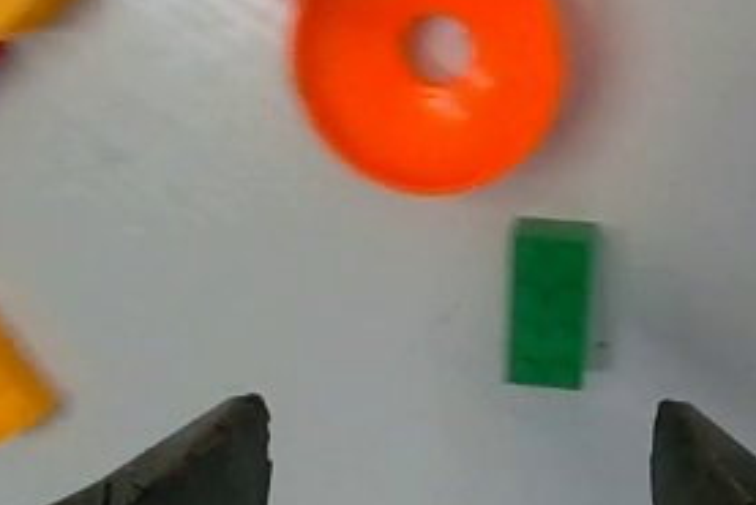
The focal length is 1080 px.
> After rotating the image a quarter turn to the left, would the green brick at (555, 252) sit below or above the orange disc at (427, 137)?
Above
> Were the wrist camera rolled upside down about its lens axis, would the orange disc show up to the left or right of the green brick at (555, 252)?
Right
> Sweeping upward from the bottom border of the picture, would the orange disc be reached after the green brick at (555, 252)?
Yes
